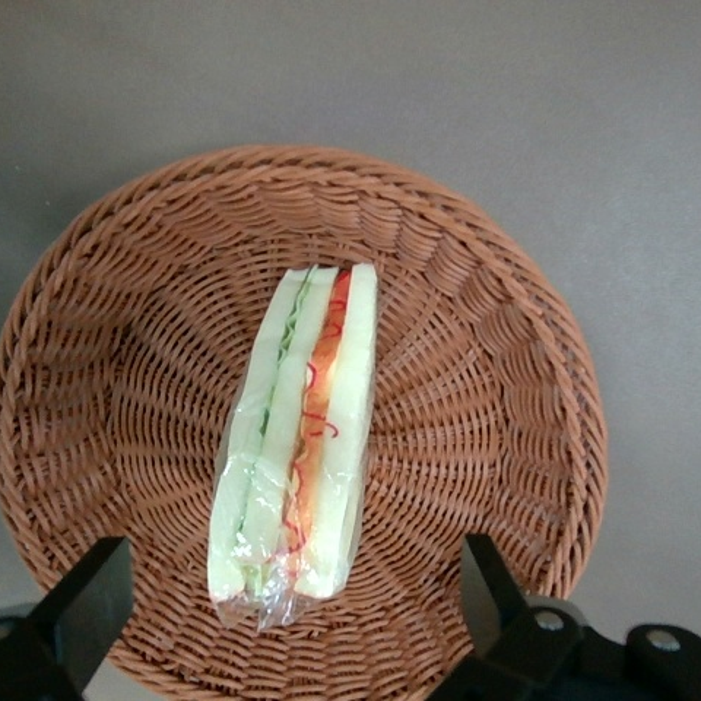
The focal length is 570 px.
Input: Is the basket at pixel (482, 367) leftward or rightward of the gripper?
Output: Right.
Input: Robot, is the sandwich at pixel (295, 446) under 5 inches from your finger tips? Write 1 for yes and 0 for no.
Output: 1
